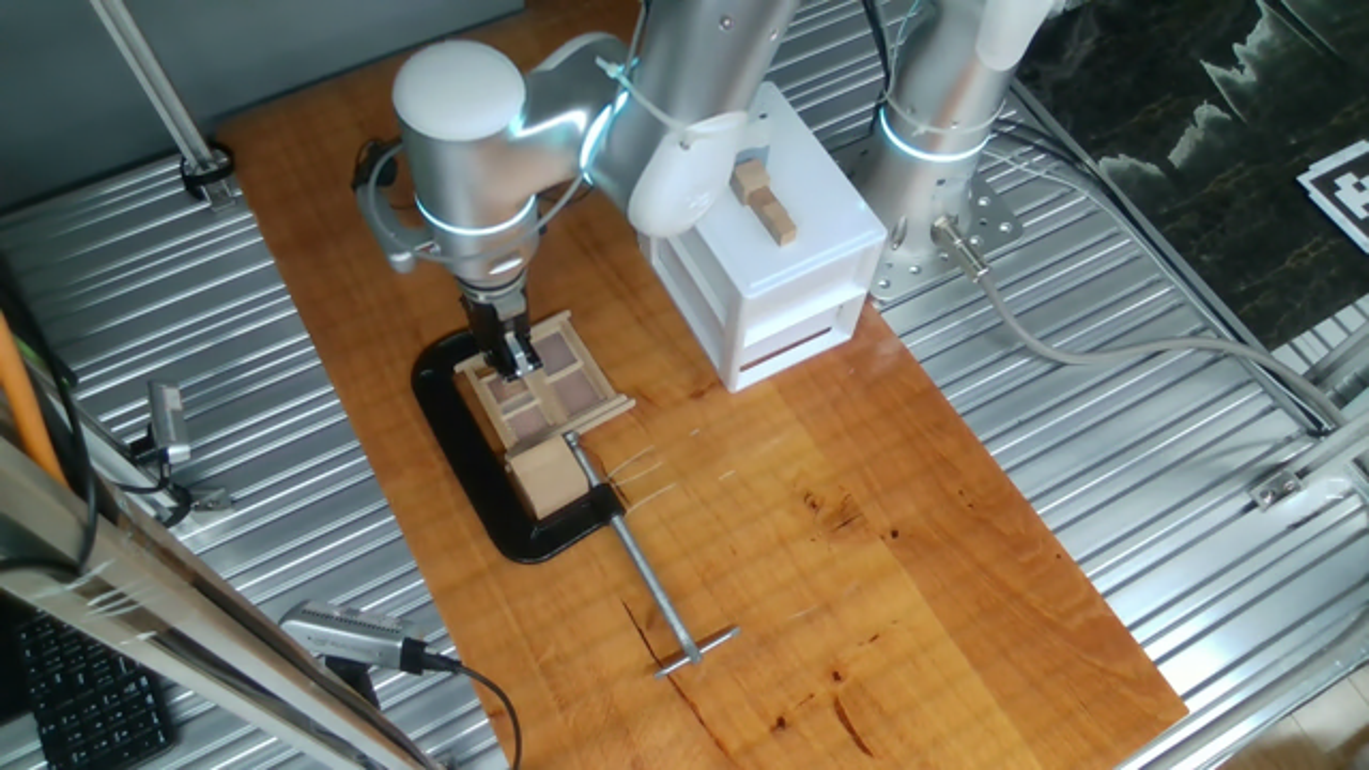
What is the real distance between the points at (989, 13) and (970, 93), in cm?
11.1
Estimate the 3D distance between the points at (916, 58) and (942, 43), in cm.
4.1
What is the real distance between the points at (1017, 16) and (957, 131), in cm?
16.4
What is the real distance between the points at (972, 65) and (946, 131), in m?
0.092
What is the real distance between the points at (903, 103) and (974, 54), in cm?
10.8
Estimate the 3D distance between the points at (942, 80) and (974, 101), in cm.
4.4
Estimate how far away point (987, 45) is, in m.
0.935
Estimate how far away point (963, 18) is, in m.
0.921
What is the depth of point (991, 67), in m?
0.967
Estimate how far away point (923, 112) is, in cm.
103.5
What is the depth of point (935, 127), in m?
1.043
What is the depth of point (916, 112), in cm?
104.0
